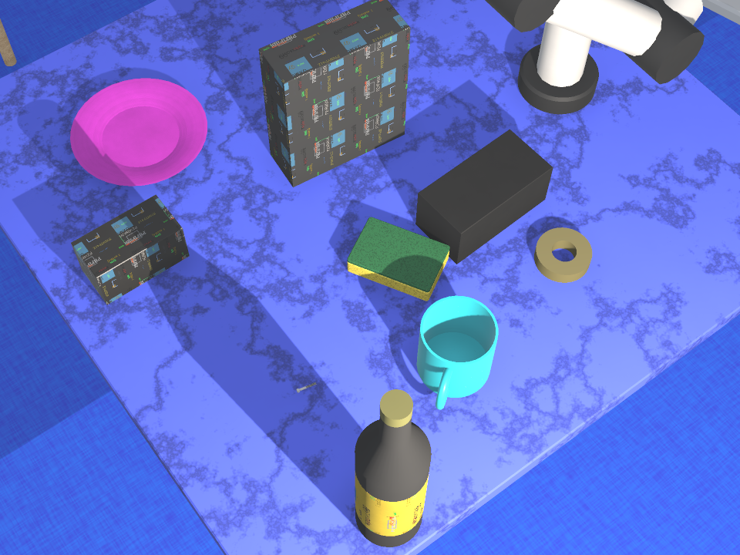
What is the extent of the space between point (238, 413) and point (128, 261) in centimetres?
23.0

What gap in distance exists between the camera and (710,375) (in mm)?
2215

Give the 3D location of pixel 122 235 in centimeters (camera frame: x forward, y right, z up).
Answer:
(136.8, -30.4, 5.2)

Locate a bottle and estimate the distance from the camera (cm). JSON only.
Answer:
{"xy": [391, 473], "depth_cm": 106.7}

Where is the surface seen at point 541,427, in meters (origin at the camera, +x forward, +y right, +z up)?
(1.315, 0.203, -0.177)

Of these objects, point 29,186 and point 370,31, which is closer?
point 370,31

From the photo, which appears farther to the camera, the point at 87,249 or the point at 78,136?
the point at 78,136

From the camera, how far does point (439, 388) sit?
126.0 centimetres

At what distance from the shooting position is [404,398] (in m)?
1.003

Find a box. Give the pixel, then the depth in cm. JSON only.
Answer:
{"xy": [131, 249], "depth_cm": 135.8}

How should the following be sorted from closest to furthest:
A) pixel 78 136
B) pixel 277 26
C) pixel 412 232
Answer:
pixel 412 232
pixel 78 136
pixel 277 26

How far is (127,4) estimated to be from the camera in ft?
8.909

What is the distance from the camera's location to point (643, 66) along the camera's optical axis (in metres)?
1.455

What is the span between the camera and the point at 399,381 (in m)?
1.344

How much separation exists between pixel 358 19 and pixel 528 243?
35.9 cm

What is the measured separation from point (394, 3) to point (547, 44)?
0.284m

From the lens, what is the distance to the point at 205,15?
1.647m

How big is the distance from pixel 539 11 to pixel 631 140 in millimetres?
305

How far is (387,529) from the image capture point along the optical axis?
3.894ft
